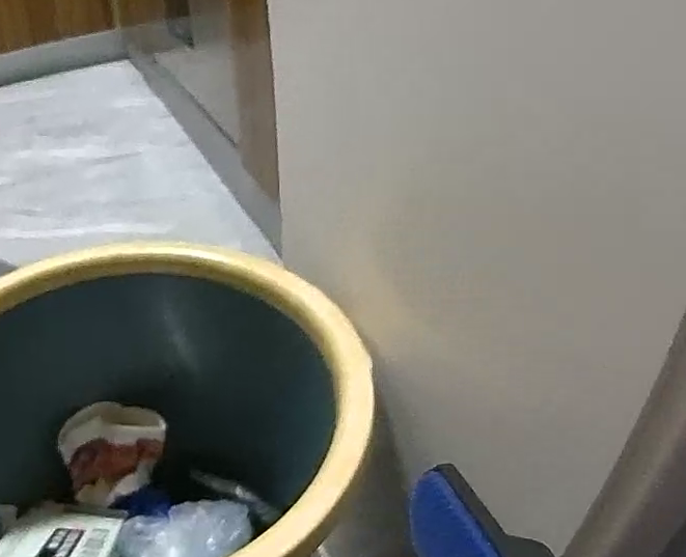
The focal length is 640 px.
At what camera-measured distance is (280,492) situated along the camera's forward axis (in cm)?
42.4

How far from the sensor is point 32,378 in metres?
0.373

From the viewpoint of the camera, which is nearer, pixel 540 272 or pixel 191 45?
pixel 540 272

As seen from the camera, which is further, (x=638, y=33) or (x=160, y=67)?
(x=160, y=67)

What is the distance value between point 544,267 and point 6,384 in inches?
12.75

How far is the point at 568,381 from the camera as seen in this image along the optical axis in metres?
0.198

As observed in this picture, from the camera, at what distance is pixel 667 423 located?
0.529 feet

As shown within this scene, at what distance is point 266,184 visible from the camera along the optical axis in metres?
0.800

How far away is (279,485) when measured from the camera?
1.390ft

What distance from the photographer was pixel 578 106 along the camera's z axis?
0.168 meters

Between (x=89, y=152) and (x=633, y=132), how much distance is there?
3.831ft

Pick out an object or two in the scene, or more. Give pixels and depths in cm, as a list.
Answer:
- crumpled paper wrapper (113, 446): 41.8 cm
- small box (54, 550): 32.2 cm

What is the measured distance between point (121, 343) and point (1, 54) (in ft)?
5.033

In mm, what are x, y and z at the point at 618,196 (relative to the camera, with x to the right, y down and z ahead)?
(77, -22, 164)

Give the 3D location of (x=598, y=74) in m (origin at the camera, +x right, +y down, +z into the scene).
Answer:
(0.072, -0.053, 0.157)

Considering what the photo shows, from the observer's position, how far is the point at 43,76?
5.315 feet

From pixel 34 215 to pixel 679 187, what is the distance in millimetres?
1005

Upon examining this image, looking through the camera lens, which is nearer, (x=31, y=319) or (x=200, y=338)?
(x=31, y=319)
